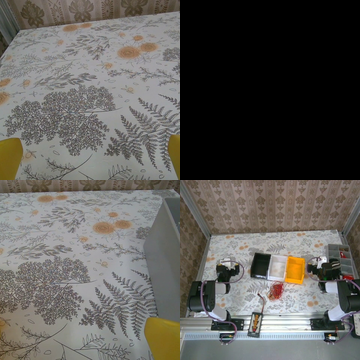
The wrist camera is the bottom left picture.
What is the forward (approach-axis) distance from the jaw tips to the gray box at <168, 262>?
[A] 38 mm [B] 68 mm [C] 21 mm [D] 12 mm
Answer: [B] 68 mm
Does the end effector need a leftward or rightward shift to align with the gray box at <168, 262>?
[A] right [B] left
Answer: [A] right
